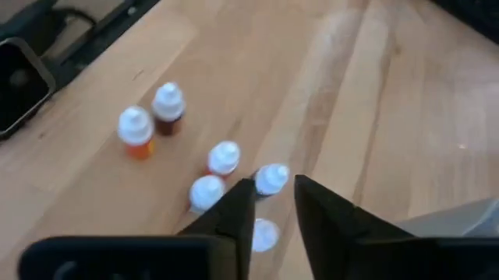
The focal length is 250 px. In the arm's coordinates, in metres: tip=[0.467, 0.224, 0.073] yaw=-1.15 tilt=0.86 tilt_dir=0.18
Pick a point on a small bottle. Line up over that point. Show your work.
Small bottle: at (136, 127)
Where the gripper would land: (237, 214)
Offset right in the image ≈ -0.066 m
Offset up in the image ≈ 0.033 m
Image right, in the arm's axes = (cos(yaw), sin(yaw)) = (cos(-1.15), sin(-1.15)) = (0.408, -0.913)
Image up, in the arm's axes = (-sin(yaw), cos(yaw)) = (0.913, 0.408)
Move = offset right * image right + offset up * image up = -0.066 * (0.408, -0.913) + 0.033 * (0.913, 0.408) = (0.003, 0.074) m
Target = tip + move = (0.467, 0.224) + (0.003, 0.074) = (0.470, 0.298) m
Distance to move = sqrt(0.003^2 + 0.074^2) = 0.074 m
Lined up to begin with (within 0.02 m)? 0.074 >= 0.02, so no
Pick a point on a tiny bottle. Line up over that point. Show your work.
Tiny bottle: at (208, 186)
Where the gripper would land: (237, 214)
Offset right in the image ≈ -0.026 m
Offset up in the image ≈ 0.004 m
Image right, in the arm's axes = (cos(yaw), sin(yaw)) = (cos(-1.15), sin(-1.15)) = (0.408, -0.913)
Image up, in the arm's axes = (-sin(yaw), cos(yaw)) = (0.913, 0.408)
Move = offset right * image right + offset up * image up = -0.026 * (0.408, -0.913) + 0.004 * (0.913, 0.408) = (-0.007, 0.025) m
Target = tip + move = (0.467, 0.224) + (-0.007, 0.025) = (0.460, 0.249) m
Distance to move = sqrt((-0.007)^2 + 0.025^2) = 0.026 m
Lined up to begin with (within 0.02 m)? 0.026 >= 0.02, so no
